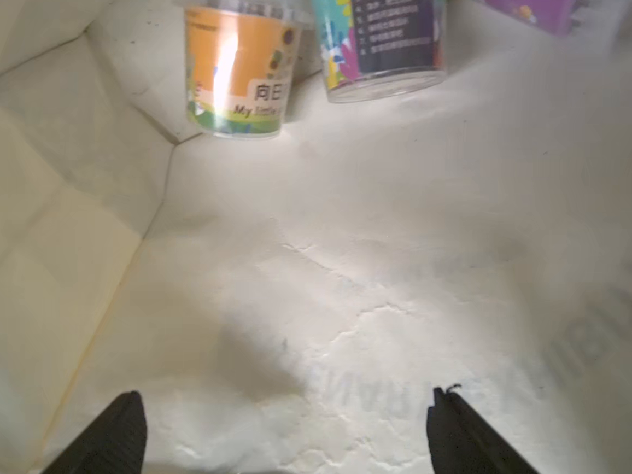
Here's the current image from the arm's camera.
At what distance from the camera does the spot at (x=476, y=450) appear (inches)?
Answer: About 3.0 in.
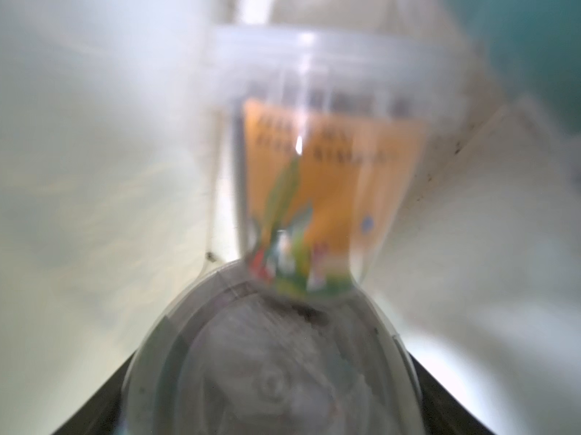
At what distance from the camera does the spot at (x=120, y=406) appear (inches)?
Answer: About 2.7 in.
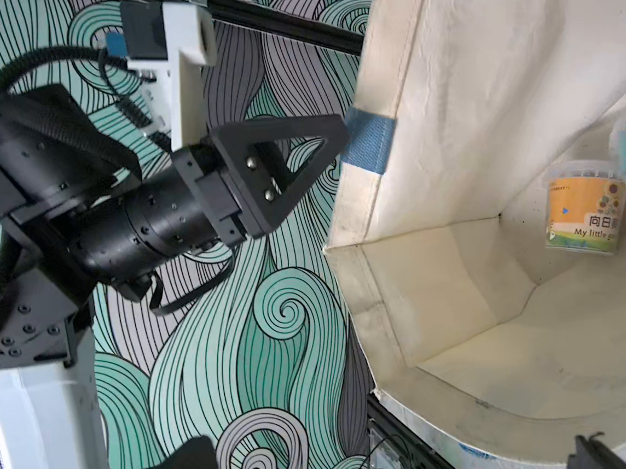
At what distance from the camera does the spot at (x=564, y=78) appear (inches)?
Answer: About 10.9 in.
